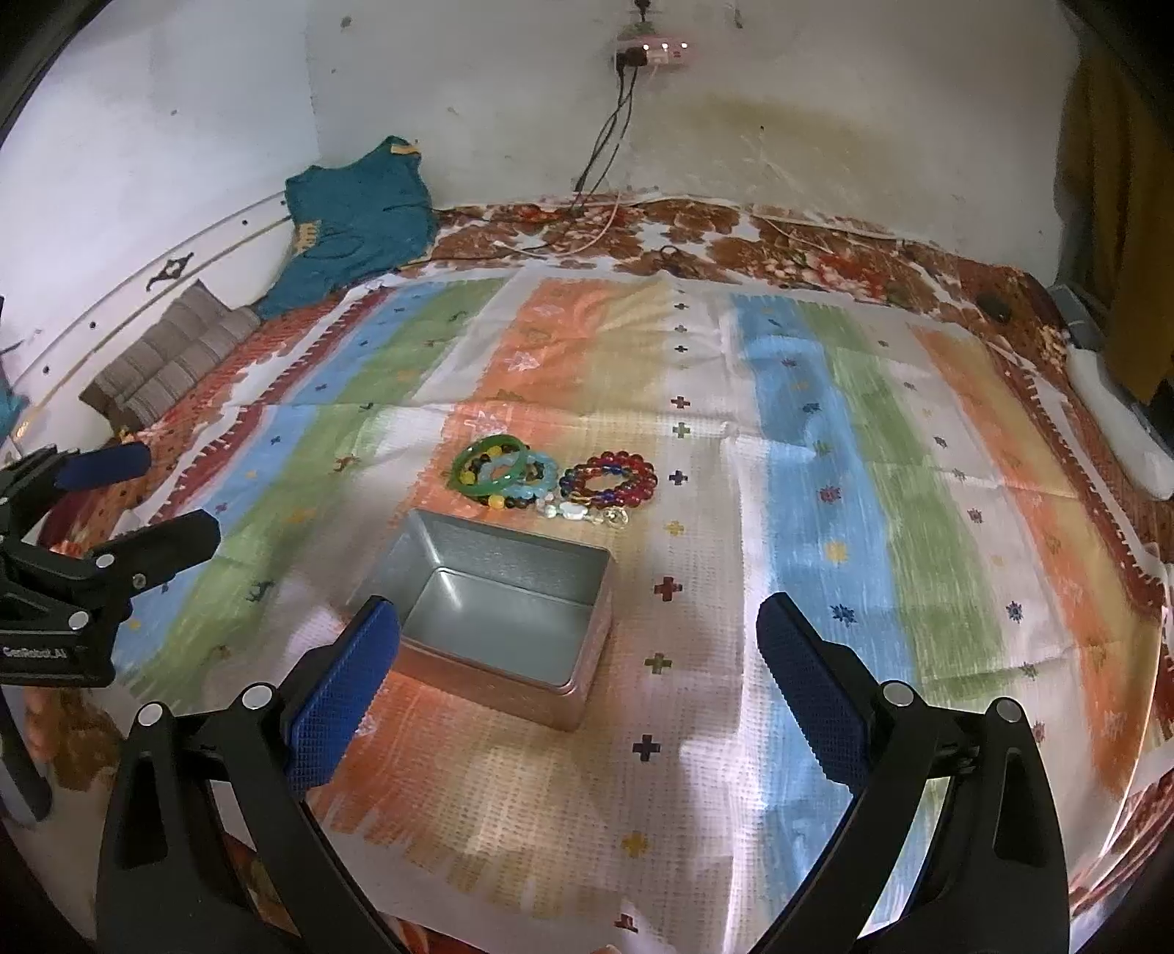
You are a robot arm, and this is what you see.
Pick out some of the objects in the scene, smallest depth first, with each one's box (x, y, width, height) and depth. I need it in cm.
- metal loaf pan: [350, 509, 266, 221], 28.9 cm
- light blue bracelet: [478, 450, 80, 50], 36.8 cm
- red beaded bracelet: [559, 451, 99, 58], 37.4 cm
- green bangle: [449, 434, 79, 64], 41.5 cm

